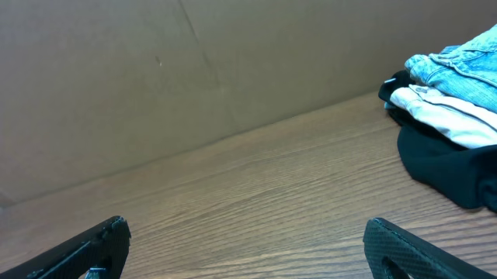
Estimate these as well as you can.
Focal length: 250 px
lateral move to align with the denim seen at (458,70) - Right: 302 mm.
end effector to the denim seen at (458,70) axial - 295 mm.
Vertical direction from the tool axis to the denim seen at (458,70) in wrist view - Up.
